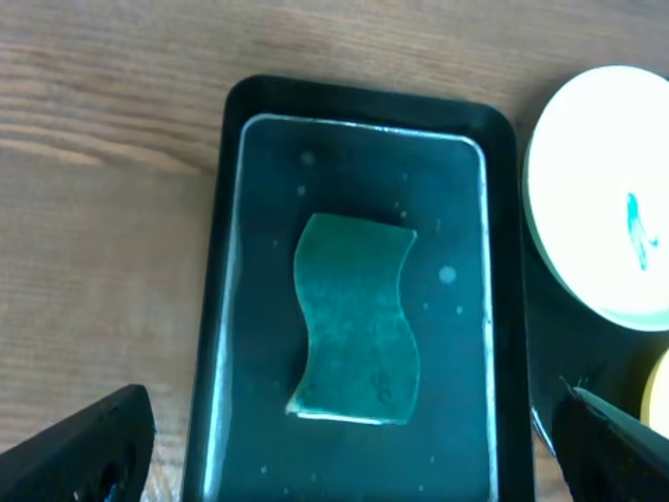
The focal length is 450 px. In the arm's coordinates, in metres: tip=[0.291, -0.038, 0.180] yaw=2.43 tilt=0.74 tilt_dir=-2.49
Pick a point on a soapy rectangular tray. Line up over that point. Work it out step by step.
Soapy rectangular tray: pixel (396, 159)
Where the gripper would land: (297, 387)
Error right in the image ~ 0.063 m
Error up in the image ~ 0.153 m
Image right, in the arm's axes = (cos(yaw), sin(yaw)) = (cos(2.43), sin(2.43)) = (-0.757, 0.653)
Image up, in the arm's axes = (-sin(yaw), cos(yaw)) = (-0.653, -0.757)
Move = error right * image right + error up * image up = 0.063 * (-0.757, 0.653) + 0.153 * (-0.653, -0.757) = (-0.148, -0.075) m
Target = tip + move = (0.291, -0.038) + (-0.148, -0.075) = (0.143, -0.113) m
Distance to move = sqrt((-0.148)**2 + (-0.075)**2) = 0.166 m
Lined up already (within 0.02 m)? 0.166 >= 0.02, so no
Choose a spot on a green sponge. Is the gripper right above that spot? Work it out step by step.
Green sponge: pixel (358, 385)
Where the gripper would land: (297, 387)
Error right in the image ~ 0.034 m
Error up in the image ~ 0.002 m
Image right, in the arm's axes = (cos(yaw), sin(yaw)) = (cos(2.43), sin(2.43)) = (-0.757, 0.653)
Image up, in the arm's axes = (-sin(yaw), cos(yaw)) = (-0.653, -0.757)
Move = error right * image right + error up * image up = 0.034 * (-0.757, 0.653) + 0.002 * (-0.653, -0.757) = (-0.027, 0.021) m
Target = tip + move = (0.291, -0.038) + (-0.027, 0.021) = (0.264, -0.017) m
Distance to move = sqrt((-0.027)**2 + 0.021**2) = 0.034 m
Lined up (within 0.02 m)? 0.034 >= 0.02, so no
